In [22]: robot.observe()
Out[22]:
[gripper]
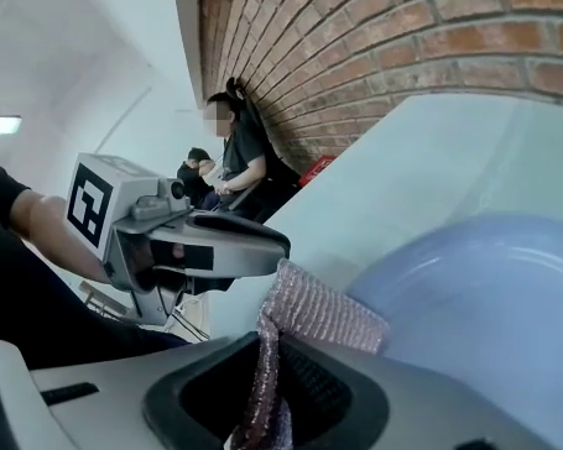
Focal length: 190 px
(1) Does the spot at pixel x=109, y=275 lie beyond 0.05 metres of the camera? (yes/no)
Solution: yes
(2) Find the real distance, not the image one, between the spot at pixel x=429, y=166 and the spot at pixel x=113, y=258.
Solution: roughly 0.327 metres
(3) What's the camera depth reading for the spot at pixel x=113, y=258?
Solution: roughly 0.108 metres
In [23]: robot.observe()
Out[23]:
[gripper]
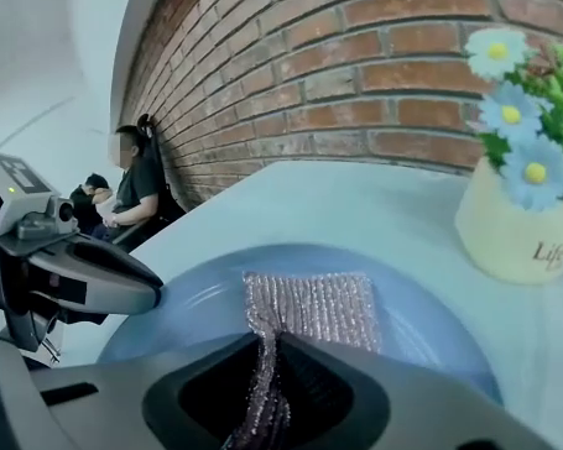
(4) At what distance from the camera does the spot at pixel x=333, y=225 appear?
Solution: roughly 0.213 metres
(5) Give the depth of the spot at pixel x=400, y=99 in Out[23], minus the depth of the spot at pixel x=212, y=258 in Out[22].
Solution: 0.132 metres
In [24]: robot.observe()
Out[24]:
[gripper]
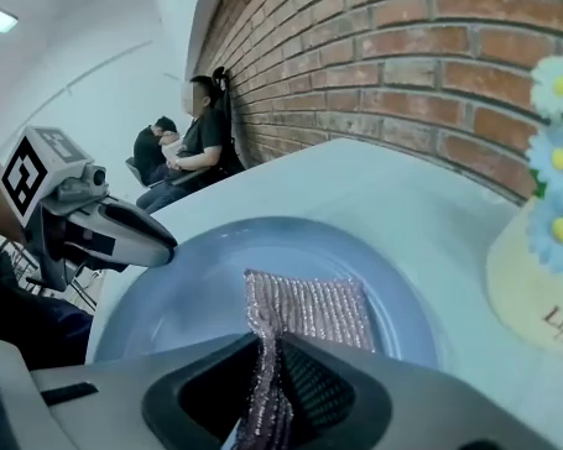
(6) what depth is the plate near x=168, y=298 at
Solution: roughly 0.157 metres
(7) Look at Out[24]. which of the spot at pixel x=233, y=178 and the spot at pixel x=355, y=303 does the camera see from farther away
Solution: the spot at pixel x=233, y=178
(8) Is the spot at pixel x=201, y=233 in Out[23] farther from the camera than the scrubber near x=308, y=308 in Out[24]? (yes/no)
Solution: yes
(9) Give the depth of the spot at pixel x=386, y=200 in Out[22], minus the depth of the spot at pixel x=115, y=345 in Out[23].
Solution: 0.103 metres
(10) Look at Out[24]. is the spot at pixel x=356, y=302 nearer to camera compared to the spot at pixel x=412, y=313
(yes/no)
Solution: no
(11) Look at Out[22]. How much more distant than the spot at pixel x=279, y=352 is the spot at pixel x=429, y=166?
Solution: roughly 0.099 metres
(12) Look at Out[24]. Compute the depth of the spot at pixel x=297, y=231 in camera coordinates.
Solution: roughly 0.178 metres
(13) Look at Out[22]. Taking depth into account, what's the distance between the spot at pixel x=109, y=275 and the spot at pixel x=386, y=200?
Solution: roughly 0.279 metres
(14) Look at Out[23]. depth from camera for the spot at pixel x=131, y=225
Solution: roughly 0.849 metres
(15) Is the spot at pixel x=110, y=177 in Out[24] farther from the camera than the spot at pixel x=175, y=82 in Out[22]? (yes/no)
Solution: yes
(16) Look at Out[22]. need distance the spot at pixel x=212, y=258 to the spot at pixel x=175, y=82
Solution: roughly 2.421 metres
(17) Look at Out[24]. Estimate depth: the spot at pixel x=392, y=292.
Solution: roughly 0.108 metres
